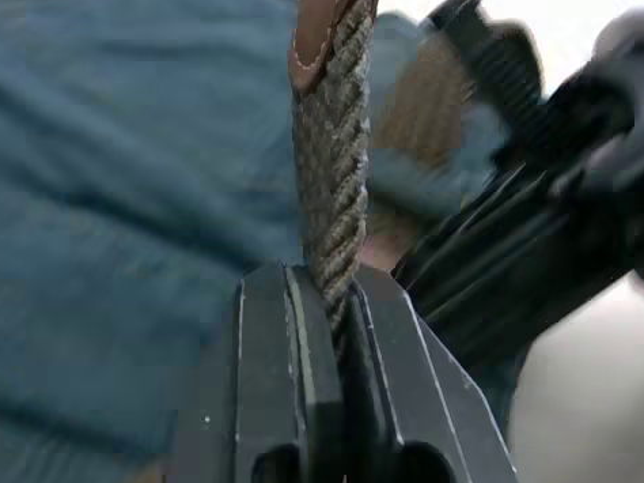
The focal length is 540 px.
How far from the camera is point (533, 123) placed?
13.4cm

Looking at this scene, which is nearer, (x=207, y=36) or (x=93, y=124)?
(x=93, y=124)

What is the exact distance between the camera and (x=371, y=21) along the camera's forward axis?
0.075 meters

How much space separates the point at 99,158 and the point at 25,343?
0.284 feet

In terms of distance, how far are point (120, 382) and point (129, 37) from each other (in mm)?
199

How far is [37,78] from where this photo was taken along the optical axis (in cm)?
23.0

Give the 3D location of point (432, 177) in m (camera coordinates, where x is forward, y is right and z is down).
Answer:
(0.223, 0.045, -0.026)

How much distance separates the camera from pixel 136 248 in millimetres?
181

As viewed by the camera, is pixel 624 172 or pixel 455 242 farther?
pixel 455 242

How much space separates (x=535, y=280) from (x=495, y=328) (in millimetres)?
14

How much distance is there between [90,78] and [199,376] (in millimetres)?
222

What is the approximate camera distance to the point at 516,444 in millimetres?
173

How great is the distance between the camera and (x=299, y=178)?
0.296 ft

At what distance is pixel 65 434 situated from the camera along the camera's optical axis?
0.134 metres

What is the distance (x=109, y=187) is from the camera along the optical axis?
0.198m

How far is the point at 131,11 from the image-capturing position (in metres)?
0.289

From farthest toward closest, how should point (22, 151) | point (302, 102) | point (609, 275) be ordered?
1. point (22, 151)
2. point (609, 275)
3. point (302, 102)

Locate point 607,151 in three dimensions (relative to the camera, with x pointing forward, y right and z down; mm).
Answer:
(110, 57, -18)

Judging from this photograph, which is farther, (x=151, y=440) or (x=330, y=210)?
(x=151, y=440)

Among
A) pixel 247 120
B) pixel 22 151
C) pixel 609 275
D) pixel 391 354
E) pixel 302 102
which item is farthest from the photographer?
pixel 247 120

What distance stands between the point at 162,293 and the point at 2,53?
15.3 centimetres

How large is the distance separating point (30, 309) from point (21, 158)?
0.234ft

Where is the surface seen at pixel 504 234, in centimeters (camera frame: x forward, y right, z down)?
(12.1, 4.1, -0.2)
